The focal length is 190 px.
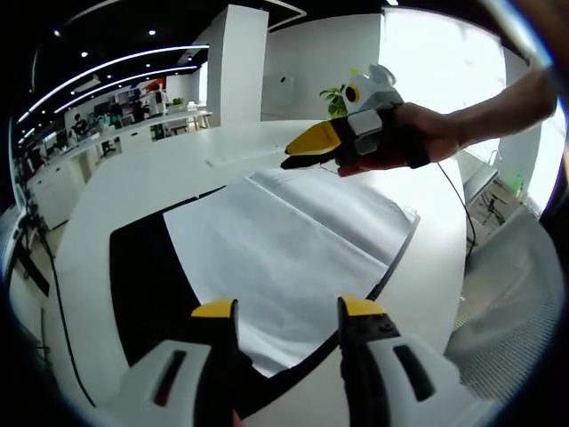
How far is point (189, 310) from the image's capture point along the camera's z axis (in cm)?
14.9

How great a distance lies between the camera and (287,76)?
102.96 inches

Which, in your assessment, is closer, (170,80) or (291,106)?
(291,106)

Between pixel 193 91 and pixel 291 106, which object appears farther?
pixel 193 91

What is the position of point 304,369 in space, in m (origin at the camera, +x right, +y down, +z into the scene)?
(0.014, 0.129, 0.114)

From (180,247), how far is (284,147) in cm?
49.0

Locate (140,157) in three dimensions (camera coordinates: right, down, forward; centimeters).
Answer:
(-57.0, -21.7, 53.5)

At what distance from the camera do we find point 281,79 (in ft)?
8.895

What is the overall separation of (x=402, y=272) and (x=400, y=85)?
2560 mm

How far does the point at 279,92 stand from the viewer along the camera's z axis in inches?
112.37

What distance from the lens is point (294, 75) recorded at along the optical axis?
2593 millimetres

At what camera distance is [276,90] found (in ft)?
9.451

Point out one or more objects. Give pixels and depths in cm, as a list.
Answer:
- page (284, 250): 22.2 cm

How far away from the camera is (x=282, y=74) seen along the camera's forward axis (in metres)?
2.741

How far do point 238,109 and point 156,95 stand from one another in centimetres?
244.1

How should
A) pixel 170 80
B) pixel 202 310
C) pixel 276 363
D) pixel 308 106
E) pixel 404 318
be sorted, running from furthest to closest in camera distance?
pixel 170 80, pixel 308 106, pixel 404 318, pixel 276 363, pixel 202 310

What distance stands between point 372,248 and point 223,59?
2.913m

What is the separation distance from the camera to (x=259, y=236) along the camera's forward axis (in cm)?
24.0
